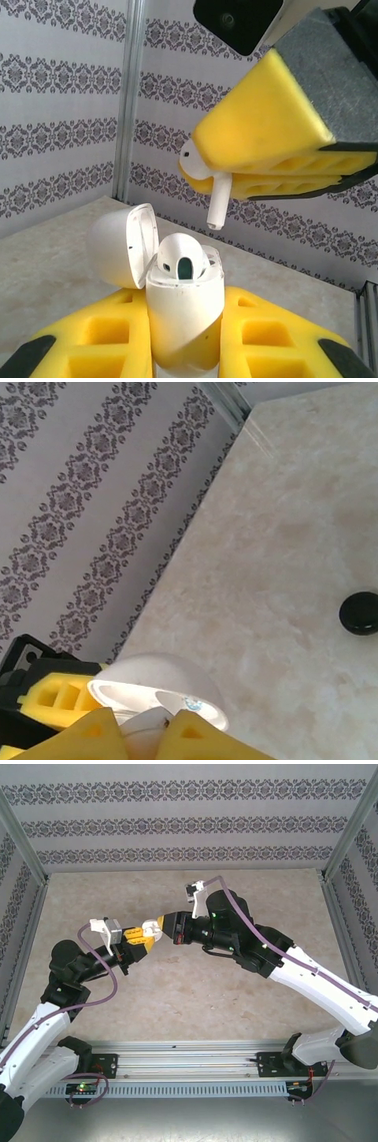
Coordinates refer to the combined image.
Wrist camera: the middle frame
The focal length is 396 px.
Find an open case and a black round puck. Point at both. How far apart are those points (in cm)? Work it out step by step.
Open case: pixel (161, 693), depth ≈ 11.8 cm
Black round puck: pixel (364, 612), depth ≈ 41.9 cm
Difference in the image plane ≈ 23.2 cm
Depth difference = 41.9 - 11.8 = 30.1 cm
Straight-line distance = √(difference in the image plane² + depth difference²) = √(23.2² + 30.1²) = 38.0 cm
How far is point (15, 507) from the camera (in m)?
0.620
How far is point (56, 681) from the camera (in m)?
0.164
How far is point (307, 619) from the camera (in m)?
0.482
